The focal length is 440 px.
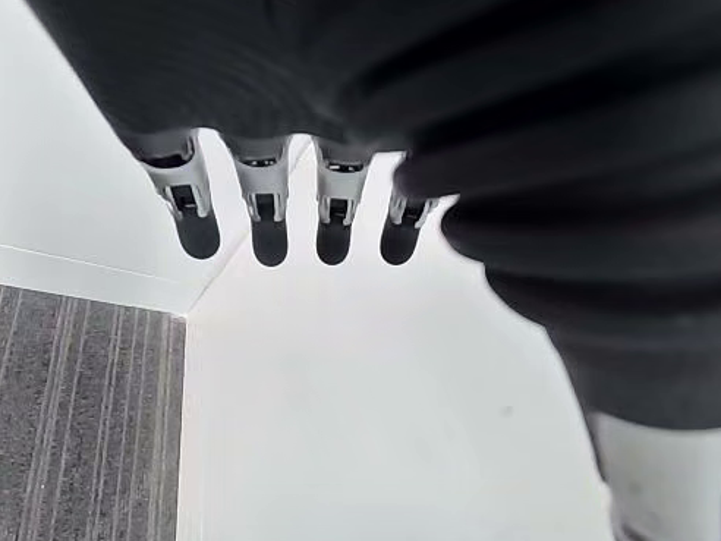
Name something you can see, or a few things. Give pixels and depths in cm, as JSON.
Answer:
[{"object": "striped grey floor", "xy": [5, 444], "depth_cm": 49.0}]

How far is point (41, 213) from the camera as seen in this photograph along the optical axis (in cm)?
45.6

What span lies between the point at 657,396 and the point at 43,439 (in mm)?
636

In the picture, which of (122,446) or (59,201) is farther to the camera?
(122,446)

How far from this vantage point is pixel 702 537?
9.4 cm

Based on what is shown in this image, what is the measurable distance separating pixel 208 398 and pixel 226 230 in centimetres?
20.5

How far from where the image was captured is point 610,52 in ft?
0.150

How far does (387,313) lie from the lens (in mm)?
290

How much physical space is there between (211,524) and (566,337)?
501mm

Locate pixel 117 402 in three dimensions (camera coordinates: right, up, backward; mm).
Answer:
(-322, -175, -583)

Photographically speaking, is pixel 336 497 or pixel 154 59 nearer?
pixel 154 59

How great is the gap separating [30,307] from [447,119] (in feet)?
2.253

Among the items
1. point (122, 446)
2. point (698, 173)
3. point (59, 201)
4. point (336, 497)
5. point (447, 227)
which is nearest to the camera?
point (698, 173)

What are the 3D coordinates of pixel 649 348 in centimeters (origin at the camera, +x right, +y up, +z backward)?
(4.3, -1.2, -6.7)

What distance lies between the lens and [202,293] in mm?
643

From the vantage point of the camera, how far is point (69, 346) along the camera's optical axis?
1.901 ft

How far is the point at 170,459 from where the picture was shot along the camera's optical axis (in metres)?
0.587

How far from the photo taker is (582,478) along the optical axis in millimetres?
169
